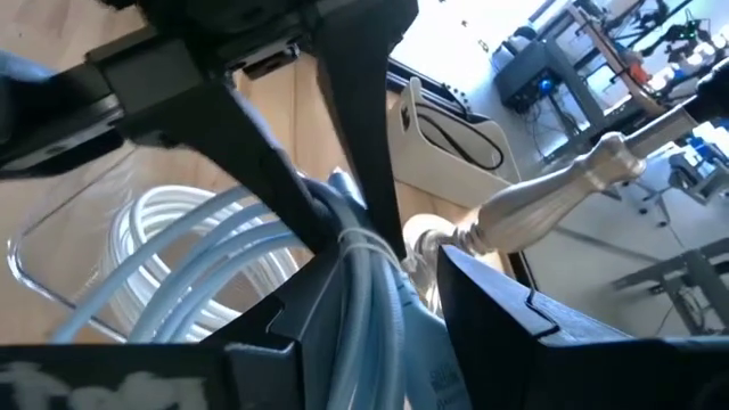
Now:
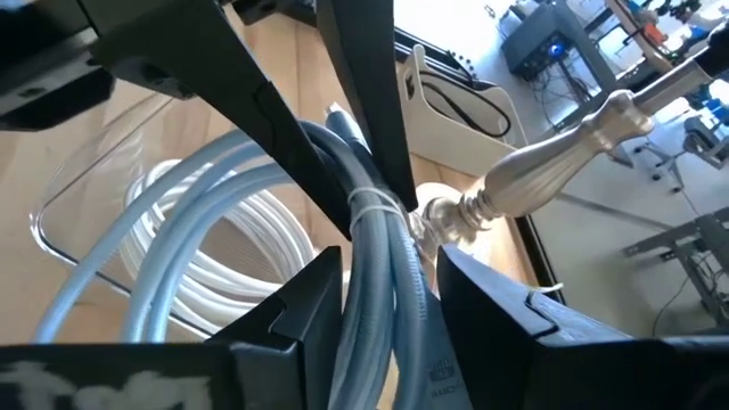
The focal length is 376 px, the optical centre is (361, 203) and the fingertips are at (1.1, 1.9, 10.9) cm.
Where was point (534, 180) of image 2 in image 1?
[528, 217]
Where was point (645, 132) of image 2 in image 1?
[636, 175]
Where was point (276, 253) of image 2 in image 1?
[264, 283]
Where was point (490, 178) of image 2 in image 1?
[483, 213]
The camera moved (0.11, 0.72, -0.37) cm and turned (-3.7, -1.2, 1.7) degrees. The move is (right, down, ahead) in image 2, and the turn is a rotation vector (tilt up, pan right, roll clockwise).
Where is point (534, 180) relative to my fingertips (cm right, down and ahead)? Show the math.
Match in image 1: (528, 217)
Lens distortion: small
Corrected for the turn = (528, 217) rotated by (3.7, 1.2, -1.7) degrees = (538, 188)
Parallax in y = 188 - 180 = 8 px, too small to triangulate
Estimated depth ≈ 32.8 cm
Right of the camera = (x - centre x) × depth / focal length = (534 - 361) × 32.8 / 376 = 15.1 cm
Down from the camera = (y - centre y) × depth / focal length = (180 - 203) × 32.8 / 376 = -2.0 cm
Offset = (right, down, depth) - fingertips = (15.1, -2.0, 32.8) - (1.1, 1.9, 10.9) = (14.0, -3.9, 21.9) cm
Would the fingertips close on that exact spot? no
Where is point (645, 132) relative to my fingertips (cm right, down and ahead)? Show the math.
Match in image 1: (636, 175)
Lens distortion: small
Corrected for the turn = (636, 175) rotated by (3.7, 1.2, -1.7) degrees = (649, 141)
Parallax in y = 141 - 132 = 9 px, too small to triangulate
Estimated depth ≈ 27.0 cm
Right of the camera ≈ 20.7 cm
Down from the camera ≈ -5.2 cm
Offset = (right, down, depth) - fingertips = (20.7, -5.2, 27.0) - (1.1, 1.9, 10.9) = (19.6, -7.1, 16.1) cm
Would the fingertips close on that exact spot? no
